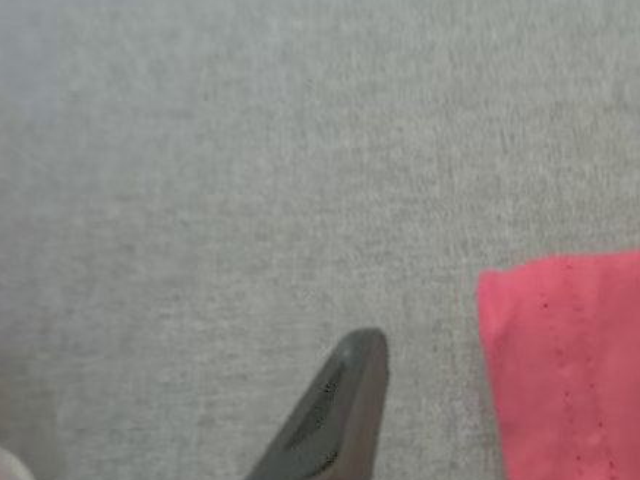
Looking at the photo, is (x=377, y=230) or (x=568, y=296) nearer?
(x=568, y=296)

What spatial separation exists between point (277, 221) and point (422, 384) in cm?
4.9

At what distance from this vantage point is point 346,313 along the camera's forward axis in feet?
0.476

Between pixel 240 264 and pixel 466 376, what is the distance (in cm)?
5.3

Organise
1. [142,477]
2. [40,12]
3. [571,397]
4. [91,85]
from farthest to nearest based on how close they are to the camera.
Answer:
[40,12] > [91,85] > [142,477] > [571,397]

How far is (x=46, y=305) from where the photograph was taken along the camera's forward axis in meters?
0.163

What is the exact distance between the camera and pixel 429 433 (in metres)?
0.128

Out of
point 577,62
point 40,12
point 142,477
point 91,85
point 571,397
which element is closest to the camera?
point 571,397

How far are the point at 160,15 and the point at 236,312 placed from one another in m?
0.096

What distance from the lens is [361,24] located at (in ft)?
0.628

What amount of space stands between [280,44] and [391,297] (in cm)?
8.0

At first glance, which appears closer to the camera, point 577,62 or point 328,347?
point 328,347

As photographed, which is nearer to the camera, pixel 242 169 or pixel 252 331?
pixel 252 331

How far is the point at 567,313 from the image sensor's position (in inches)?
4.81

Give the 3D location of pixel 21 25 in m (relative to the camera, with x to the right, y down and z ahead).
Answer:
(-0.076, -0.056, 0.217)

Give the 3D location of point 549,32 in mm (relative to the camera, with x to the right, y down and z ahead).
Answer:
(57, -53, 176)

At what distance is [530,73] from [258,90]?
0.065 m

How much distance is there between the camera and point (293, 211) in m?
0.162

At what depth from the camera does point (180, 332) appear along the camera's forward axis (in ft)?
0.498

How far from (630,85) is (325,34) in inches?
3.07

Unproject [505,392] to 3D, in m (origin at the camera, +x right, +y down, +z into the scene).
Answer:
(0.032, 0.027, 0.124)

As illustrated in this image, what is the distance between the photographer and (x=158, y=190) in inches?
6.82

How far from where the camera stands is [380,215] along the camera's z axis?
0.156 m
